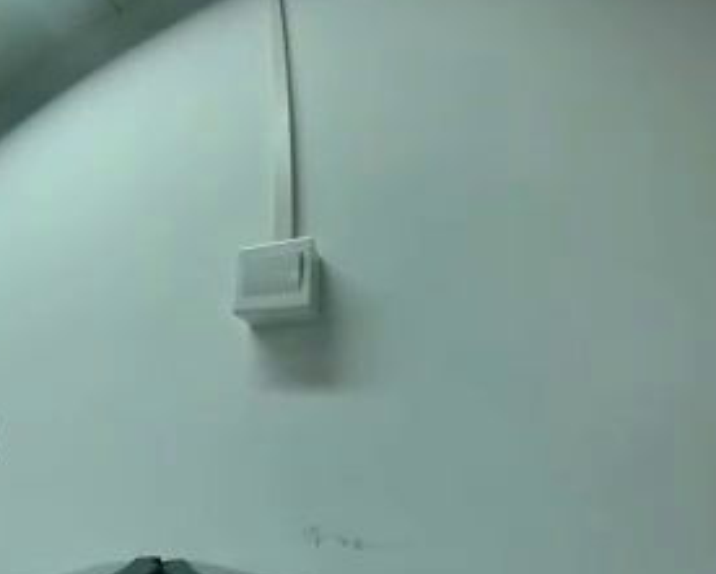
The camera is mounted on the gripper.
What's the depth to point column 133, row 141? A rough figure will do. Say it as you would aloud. six hundred eighty-three millimetres
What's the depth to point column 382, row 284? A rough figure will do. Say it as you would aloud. four hundred forty-seven millimetres
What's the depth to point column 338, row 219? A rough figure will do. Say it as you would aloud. four hundred ninety-four millimetres
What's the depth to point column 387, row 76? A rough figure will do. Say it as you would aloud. five hundred ninety-two millimetres
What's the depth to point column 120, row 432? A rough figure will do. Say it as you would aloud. four hundred ten millimetres
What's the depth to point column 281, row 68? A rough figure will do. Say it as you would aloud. six hundred fifty-four millimetres
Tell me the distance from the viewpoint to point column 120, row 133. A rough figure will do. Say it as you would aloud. seven hundred eleven millimetres
